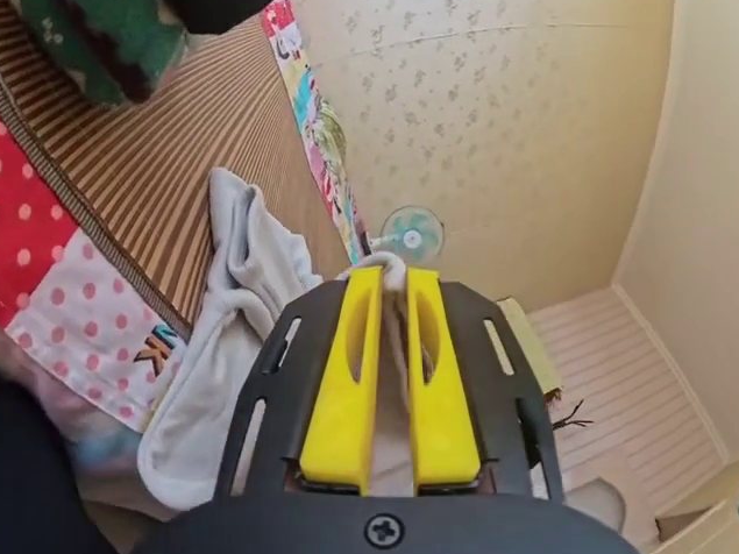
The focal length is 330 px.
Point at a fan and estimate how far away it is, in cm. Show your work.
Position in the image: (416, 235)
Endpoints: (384, 224), (442, 245)
Span in the image = sqrt((442 - 384)^2 + (245 - 224)^2) = 62 px
Real span: about 36.3 cm
Distance = focal length * real span / span in the image = 330 * 36.3 / 62 = 193.2 cm
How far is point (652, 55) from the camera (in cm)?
151.8
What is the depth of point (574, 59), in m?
1.541
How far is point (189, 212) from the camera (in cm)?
25.9
